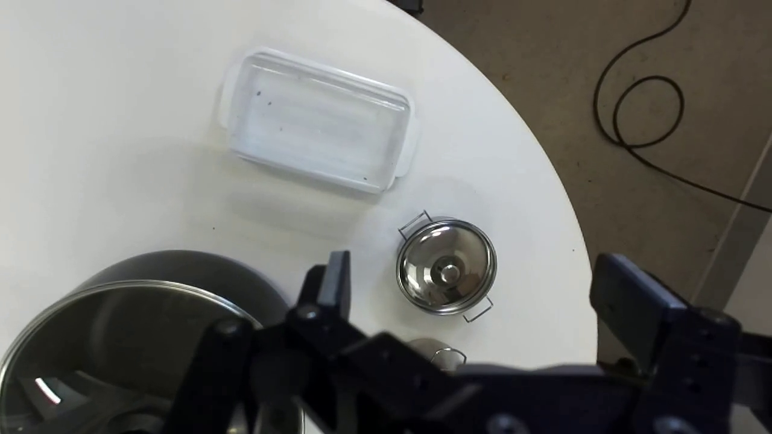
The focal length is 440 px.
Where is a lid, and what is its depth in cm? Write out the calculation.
Location: (429, 256)
Opposite edges: (396, 266), (496, 266)
Span in pixels = 496 - 396 = 100 px
Actual span: about 9.8 cm
Depth = focal length * actual span / span in pixels = 440 * 9.8 / 100 = 43.1 cm
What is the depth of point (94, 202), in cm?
42.8
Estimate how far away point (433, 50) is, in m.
0.416
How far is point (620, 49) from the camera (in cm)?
112.2
